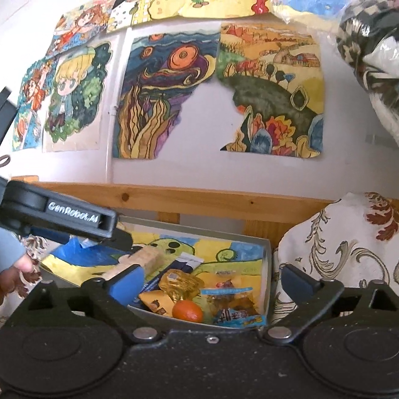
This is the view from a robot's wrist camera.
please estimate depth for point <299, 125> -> 18.8 inches
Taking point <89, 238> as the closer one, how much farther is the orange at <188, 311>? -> 3.8 inches
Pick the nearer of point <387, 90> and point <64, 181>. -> point <387, 90>
